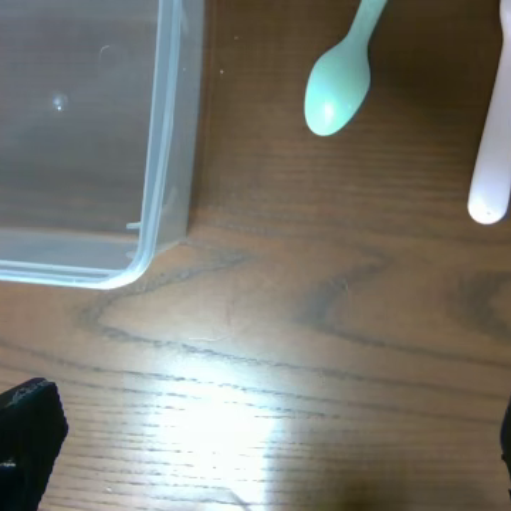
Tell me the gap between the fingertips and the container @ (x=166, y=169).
Approximately 21.1 cm.

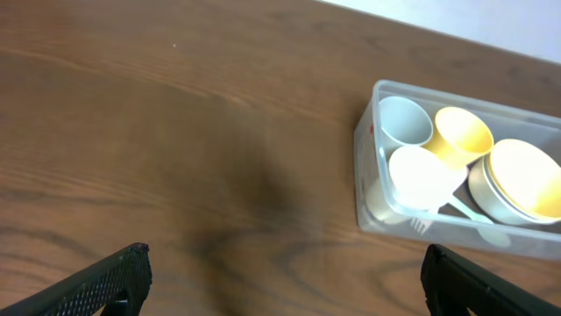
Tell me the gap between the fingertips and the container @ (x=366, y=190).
Approximately 26.7 cm.

